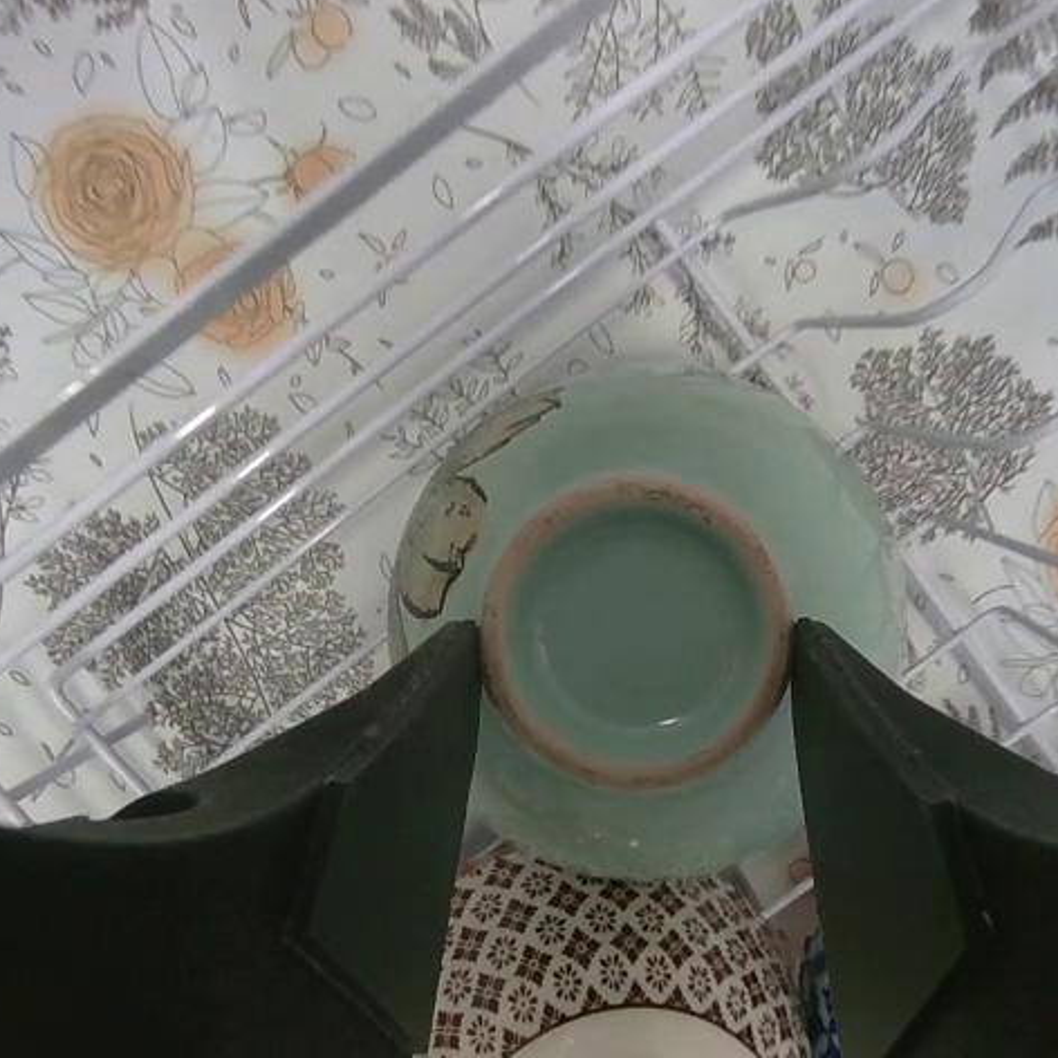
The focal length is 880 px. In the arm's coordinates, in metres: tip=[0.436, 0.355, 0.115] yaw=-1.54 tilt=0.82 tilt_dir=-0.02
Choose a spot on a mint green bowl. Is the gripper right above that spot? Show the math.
Mint green bowl: pixel (633, 530)
Where the gripper would land: (638, 642)
Offset right in the image ≈ 0.000 m
Offset up in the image ≈ 0.019 m
Image right, in the arm's axes = (cos(yaw), sin(yaw)) = (cos(-1.54), sin(-1.54)) = (0.031, -1.000)
Image up, in the arm's axes = (-sin(yaw), cos(yaw)) = (1.000, 0.031)
Move = offset right × image right + offset up × image up = 0.000 × (0.031, -1.000) + 0.019 × (1.000, 0.031) = (0.019, 0.001) m
Goal = tip + move = (0.436, 0.355) + (0.019, 0.001) = (0.455, 0.356) m
Distance to move = √(0.019² + 0.001²) = 0.019 m
Lined up (within 0.02 m)? 0.019 < 0.02, so yes
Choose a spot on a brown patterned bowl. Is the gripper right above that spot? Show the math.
Brown patterned bowl: pixel (563, 962)
Where the gripper would land: (638, 642)
Offset right in the image ≈ -0.014 m
Offset up in the image ≈ -0.072 m
Image right, in the arm's axes = (cos(yaw), sin(yaw)) = (cos(-1.54), sin(-1.54)) = (0.031, -1.000)
Image up, in the arm's axes = (-sin(yaw), cos(yaw)) = (1.000, 0.031)
Move = offset right × image right + offset up × image up = -0.014 × (0.031, -1.000) + (-0.072) × (1.000, 0.031) = (-0.072, 0.012) m
Goal = tip + move = (0.436, 0.355) + (-0.072, 0.012) = (0.364, 0.367) m
Distance to move = √((-0.072)² + 0.012²) = 0.073 m
Lined up (within 0.02 m)? 0.073 ≥ 0.02, so no
